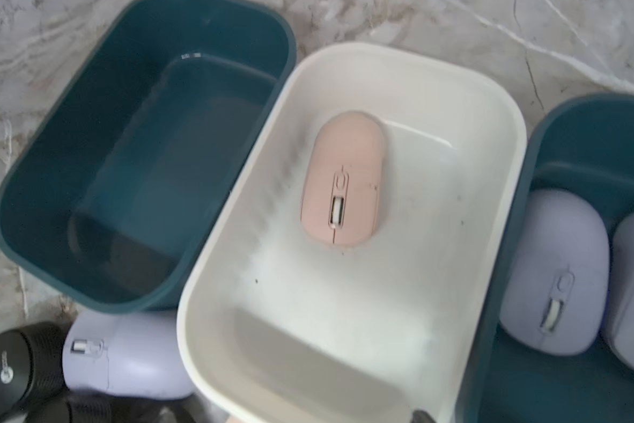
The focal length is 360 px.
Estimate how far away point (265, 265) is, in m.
0.284
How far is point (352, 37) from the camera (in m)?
0.345
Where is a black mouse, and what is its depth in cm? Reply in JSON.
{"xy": [7, 375], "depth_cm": 25.5}
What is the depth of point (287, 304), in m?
0.274
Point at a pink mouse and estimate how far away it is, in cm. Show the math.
Position in the image: (343, 176)
Endpoints: (335, 245), (351, 111)
Apparent size = sqrt((351 - 335)**2 + (245 - 111)**2) = 135 px
Actual size ~ 10.1 cm
Distance from the camera = focal length * actual size / apparent size = 360 * 10.1 / 135 = 26.9 cm
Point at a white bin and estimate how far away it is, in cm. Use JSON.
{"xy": [325, 340], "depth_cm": 26.2}
